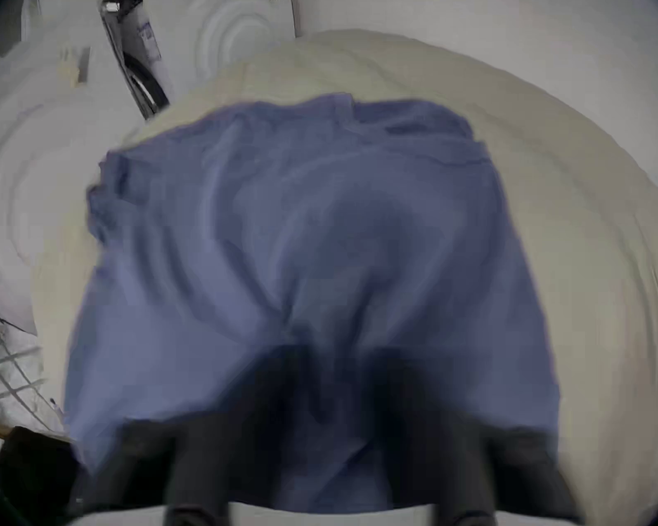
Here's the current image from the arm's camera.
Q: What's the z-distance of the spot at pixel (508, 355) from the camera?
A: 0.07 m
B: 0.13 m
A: B
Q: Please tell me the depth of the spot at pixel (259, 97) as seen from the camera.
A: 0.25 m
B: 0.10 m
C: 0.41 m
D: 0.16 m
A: A
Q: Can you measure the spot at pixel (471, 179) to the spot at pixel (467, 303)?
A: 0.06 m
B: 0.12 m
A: B
